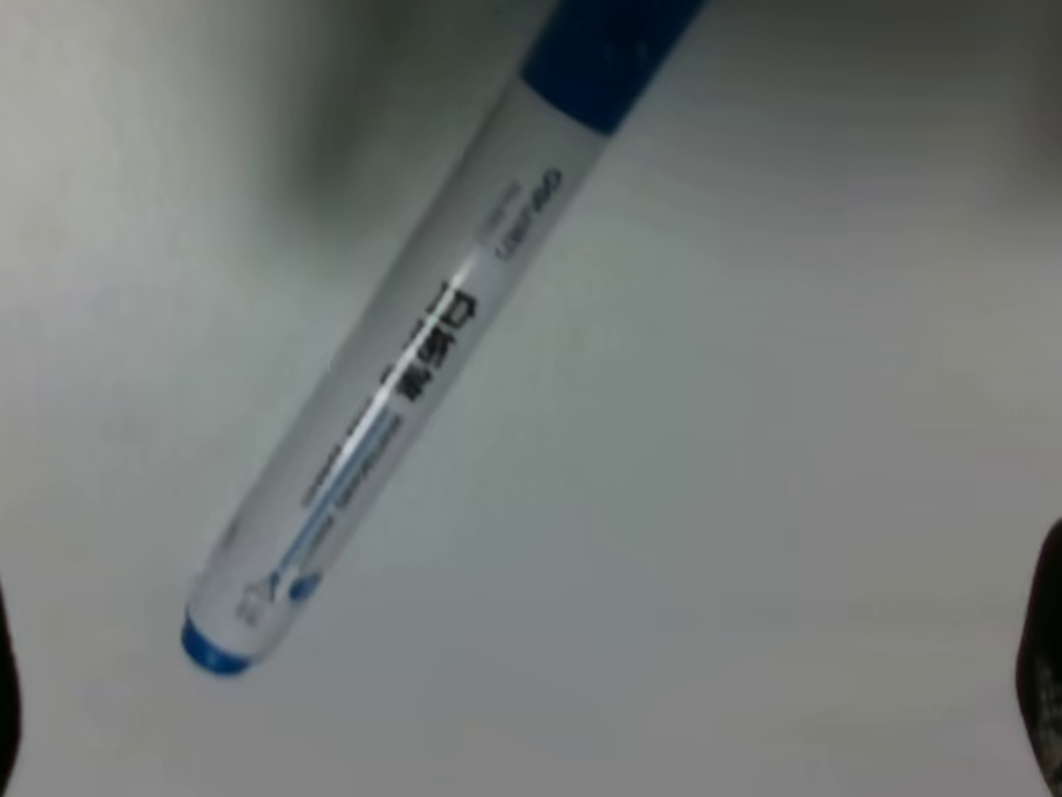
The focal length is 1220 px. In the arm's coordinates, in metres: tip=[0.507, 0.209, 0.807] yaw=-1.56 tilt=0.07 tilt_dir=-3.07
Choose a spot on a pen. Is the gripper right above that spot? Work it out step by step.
Pen: pixel (437, 302)
Going straight down, the gripper lands at: (487, 357)
Offset right in the image ≈ -0.007 m
Offset up in the image ≈ 0.010 m
Image right, in the arm's axes = (cos(yaw), sin(yaw)) = (cos(-1.56), sin(-1.56)) = (0.011, -1.000)
Image up, in the arm's axes = (-sin(yaw), cos(yaw)) = (1.000, 0.011)
Move = offset right × image right + offset up × image up = -0.007 × (0.011, -1.000) + 0.010 × (1.000, 0.011) = (0.010, 0.007) m
Goal = tip + move = (0.507, 0.209) + (0.010, 0.007) = (0.517, 0.216) m
Distance to move = √(0.010² + 0.007²) = 0.012 m
Lined up (within 0.02 m)? 0.012 < 0.02, so yes
